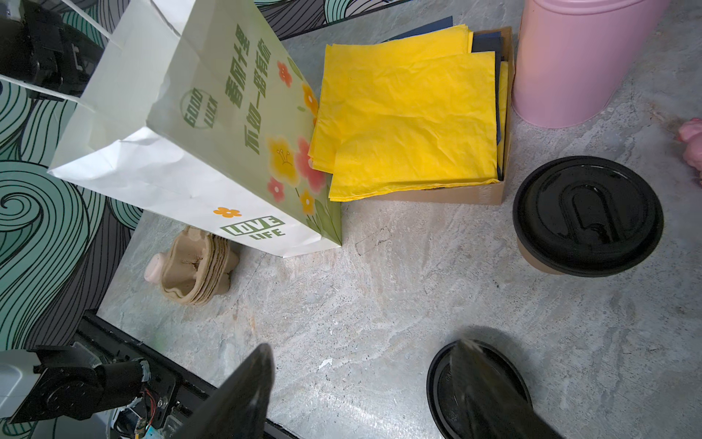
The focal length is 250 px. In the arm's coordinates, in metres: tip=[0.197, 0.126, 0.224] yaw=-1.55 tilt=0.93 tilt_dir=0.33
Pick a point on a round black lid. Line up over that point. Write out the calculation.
Round black lid: at (586, 212)
Going straight down, the gripper lands at: (433, 337)
Error right in the picture ≈ 0.131 m
Error up in the picture ≈ 0.079 m
Picture right, in the arm's axes = (cos(yaw), sin(yaw)) = (cos(-1.55), sin(-1.55)) = (0.021, -1.000)
Picture up, in the arm's axes = (-sin(yaw), cos(yaw)) = (1.000, 0.021)
Move = error right · picture right + error up · picture up = 0.131 · (0.021, -1.000) + 0.079 · (1.000, 0.021) = (0.082, -0.129) m
Goal = tip + move = (0.197, 0.126) + (0.082, -0.129) = (0.279, -0.003) m
Distance to move = √(0.082² + (-0.129)²) = 0.153 m
Lined up to begin with (within 0.02 m)? 0.153 ≥ 0.02, so no
